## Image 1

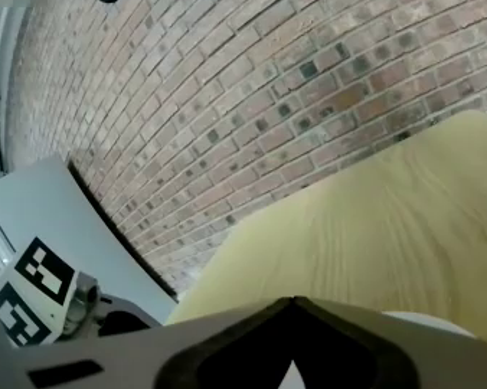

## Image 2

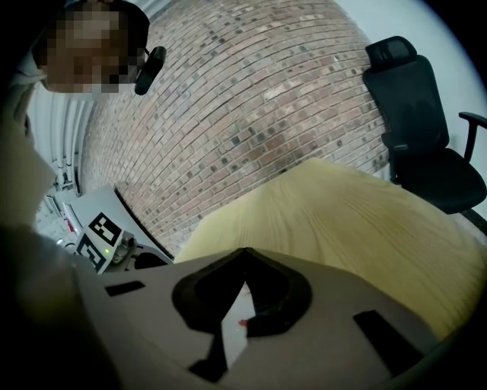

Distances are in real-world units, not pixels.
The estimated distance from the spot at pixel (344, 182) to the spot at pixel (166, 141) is 92.1 cm.
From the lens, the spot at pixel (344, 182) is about 19.7 cm away.
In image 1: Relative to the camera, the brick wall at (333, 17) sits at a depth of 43.5 cm.
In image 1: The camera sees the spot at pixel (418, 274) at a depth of 12.9 cm.
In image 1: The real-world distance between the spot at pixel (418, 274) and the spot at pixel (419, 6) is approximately 64.5 cm.
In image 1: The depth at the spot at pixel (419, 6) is 32.0 cm.
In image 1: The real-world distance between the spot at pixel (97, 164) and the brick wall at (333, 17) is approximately 128.1 cm.
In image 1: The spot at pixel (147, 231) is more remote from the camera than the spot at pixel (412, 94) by 77.5 cm.
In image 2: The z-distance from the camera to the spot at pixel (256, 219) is 29.3 cm.
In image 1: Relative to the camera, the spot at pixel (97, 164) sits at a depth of 113.7 cm.
